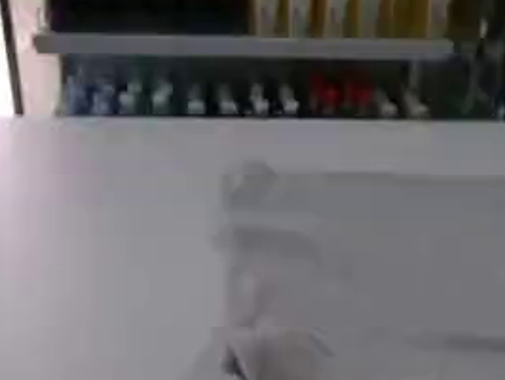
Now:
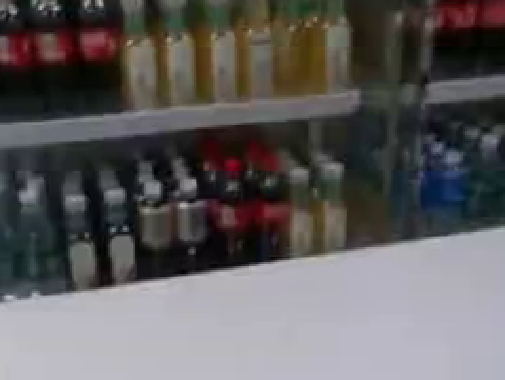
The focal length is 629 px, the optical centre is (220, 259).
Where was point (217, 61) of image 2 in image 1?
[330, 2]
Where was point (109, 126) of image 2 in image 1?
[233, 46]
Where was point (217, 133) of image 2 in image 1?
[322, 66]
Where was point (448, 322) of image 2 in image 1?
[423, 157]
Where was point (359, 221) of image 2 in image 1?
hidden
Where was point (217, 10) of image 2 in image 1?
out of view
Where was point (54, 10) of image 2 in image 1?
out of view
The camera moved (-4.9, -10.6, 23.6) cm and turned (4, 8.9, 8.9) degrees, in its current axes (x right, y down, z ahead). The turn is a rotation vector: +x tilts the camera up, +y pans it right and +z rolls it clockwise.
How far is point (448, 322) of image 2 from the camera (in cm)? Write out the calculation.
Match in image 1: (423, 157)
Lens distortion: small
With the camera's turn undone = (423, 157) rotated by (-4, -8.9, -8.9) degrees = (305, 183)
Parallax in x = 305 - 448 = -143 px
Pixels from centre = 305 - 220 = 85 px
Depth = (focal length × move right - pixels from centre × move ahead) / parallax = (629 × (-4.9) - 85 × 23.6) / (-143) = (-3082.1 - 2006) / (-143) = -5088.1 / (-143) = 35.6 cm
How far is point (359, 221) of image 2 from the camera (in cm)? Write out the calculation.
Match in image 1: hidden, so can't triangulate
Depth ≈ 128.9 cm
